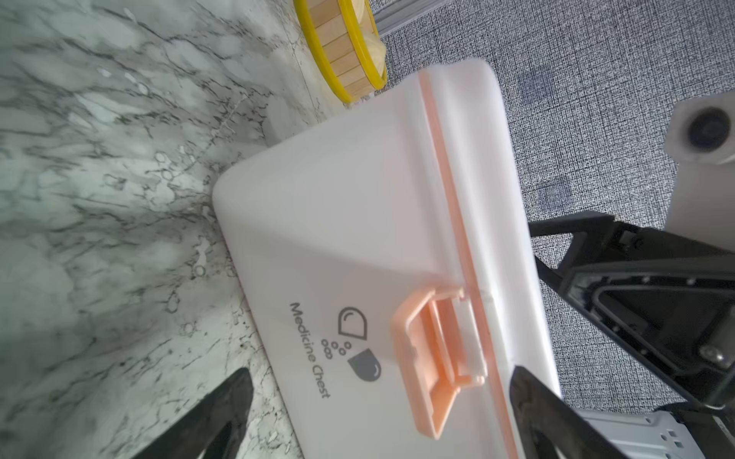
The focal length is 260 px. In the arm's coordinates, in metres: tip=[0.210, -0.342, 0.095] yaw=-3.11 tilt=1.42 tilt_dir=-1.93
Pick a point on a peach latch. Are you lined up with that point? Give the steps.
Peach latch: at (440, 359)
Going straight down, the gripper lands at: (207, 396)
Offset right in the image: about 0.020 m
Offset up in the image: about 0.009 m
Image right, in the arm's axes = (cos(yaw), sin(yaw)) = (cos(-3.11), sin(-3.11)) = (-1.000, -0.032)
Image up, in the arm's axes = (-sin(yaw), cos(yaw)) = (0.032, -1.000)
Move = offset right * image right + offset up * image up = 0.020 * (-1.000, -0.032) + 0.009 * (0.032, -1.000) = (-0.020, -0.010) m
Goal = tip + move = (0.210, -0.342) + (-0.020, -0.010) = (0.190, -0.352) m
Length of the move = sqrt((-0.020)^2 + (-0.010)^2) = 0.022 m
Lined up (within 0.02 m)? 0.022 >= 0.02, so no
